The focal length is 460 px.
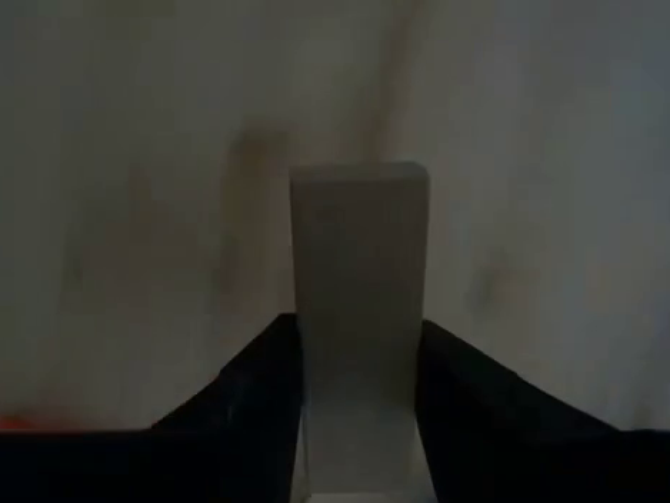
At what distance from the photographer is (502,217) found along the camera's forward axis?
0.548 feet

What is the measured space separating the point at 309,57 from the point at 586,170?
0.11 m

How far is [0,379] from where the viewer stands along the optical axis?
0.450 feet

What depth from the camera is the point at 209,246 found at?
0.14 metres

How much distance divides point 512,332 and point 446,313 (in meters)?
0.03

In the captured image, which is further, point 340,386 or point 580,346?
point 580,346

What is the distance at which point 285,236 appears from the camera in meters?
0.15

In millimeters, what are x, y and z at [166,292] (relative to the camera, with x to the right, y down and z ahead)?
(-53, 13, 144)

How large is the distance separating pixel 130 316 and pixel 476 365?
4.28 inches

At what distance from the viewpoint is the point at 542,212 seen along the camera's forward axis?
170 millimetres

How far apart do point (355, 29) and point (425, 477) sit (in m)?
0.16

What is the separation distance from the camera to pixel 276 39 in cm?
13.9

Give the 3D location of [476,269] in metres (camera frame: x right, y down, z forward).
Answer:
(0.050, 0.006, 0.168)

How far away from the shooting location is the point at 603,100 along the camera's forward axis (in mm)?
168

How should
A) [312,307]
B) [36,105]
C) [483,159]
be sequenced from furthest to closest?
1. [483,159]
2. [36,105]
3. [312,307]

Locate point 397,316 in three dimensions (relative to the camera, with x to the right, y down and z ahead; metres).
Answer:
(0.012, 0.013, 0.092)

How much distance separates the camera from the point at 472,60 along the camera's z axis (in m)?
0.15

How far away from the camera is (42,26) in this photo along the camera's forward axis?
4.89 inches

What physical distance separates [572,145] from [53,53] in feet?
0.56

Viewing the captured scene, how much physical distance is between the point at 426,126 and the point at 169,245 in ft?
0.30

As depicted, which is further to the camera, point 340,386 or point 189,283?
point 189,283

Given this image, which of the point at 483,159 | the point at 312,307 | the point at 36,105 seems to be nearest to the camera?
the point at 312,307

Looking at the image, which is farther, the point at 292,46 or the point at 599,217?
the point at 599,217
